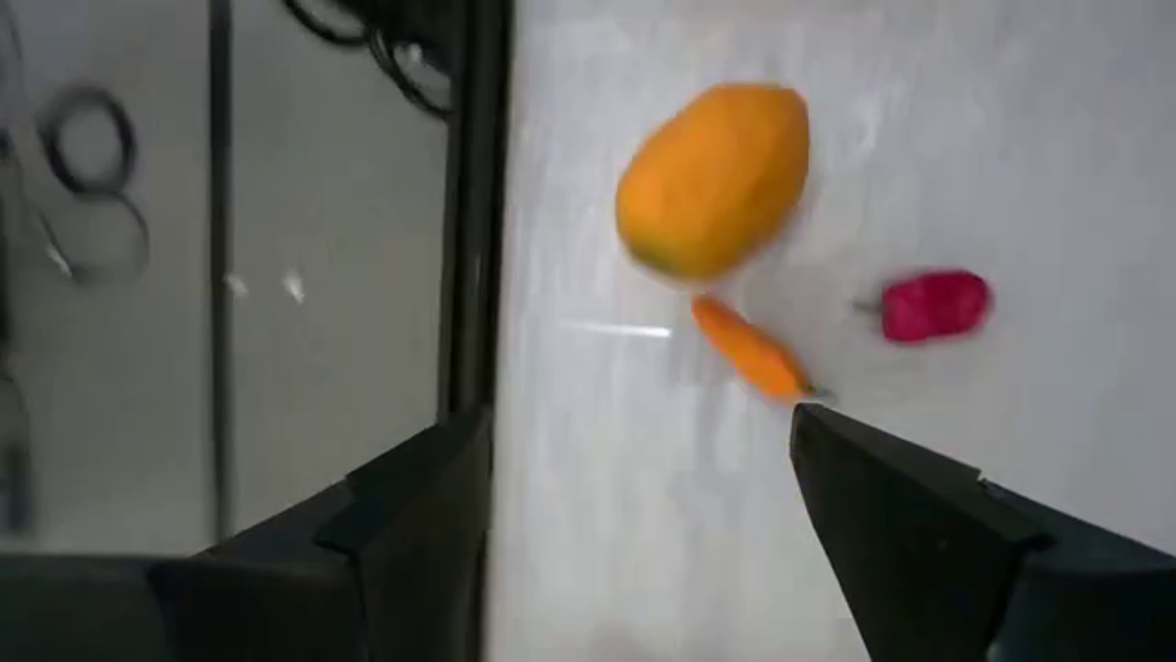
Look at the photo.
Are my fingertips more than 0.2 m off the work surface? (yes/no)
no
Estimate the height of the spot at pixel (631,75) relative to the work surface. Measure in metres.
Its height is 0.000 m.
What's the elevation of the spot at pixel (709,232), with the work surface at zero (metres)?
It's 0.046 m up.
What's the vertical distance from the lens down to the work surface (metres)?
The camera is at 0.238 m.
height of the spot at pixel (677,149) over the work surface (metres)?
It's 0.052 m up.
